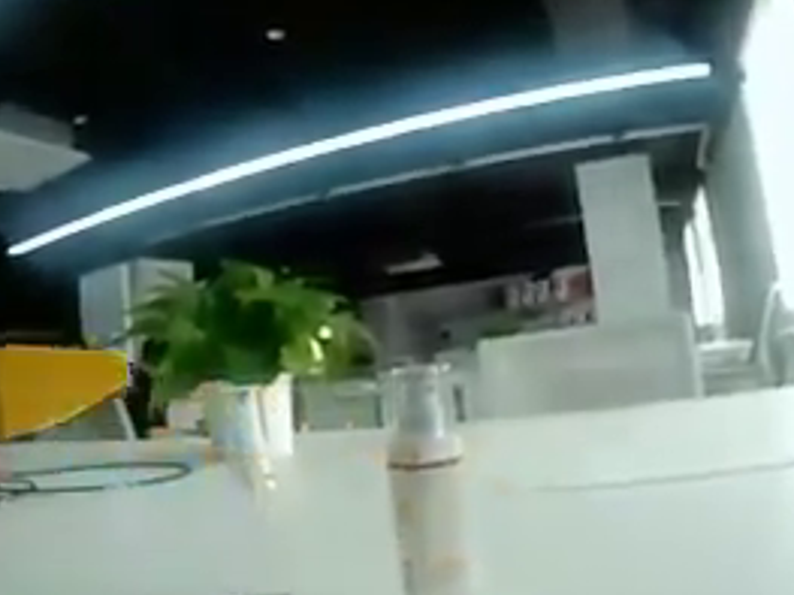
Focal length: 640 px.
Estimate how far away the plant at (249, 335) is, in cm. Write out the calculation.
Actual size ≈ 18.1 cm
Endpoints: (237, 265), (258, 381)
Size in the image = √((258 − 237)² + (381 − 265)²) = 118 px
Depth = focal length × actual size ÷ size in the image = 640 × 18.1 ÷ 118 = 98.2 cm
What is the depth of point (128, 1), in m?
2.60
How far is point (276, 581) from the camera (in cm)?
36.9
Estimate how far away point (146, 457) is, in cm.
107.6
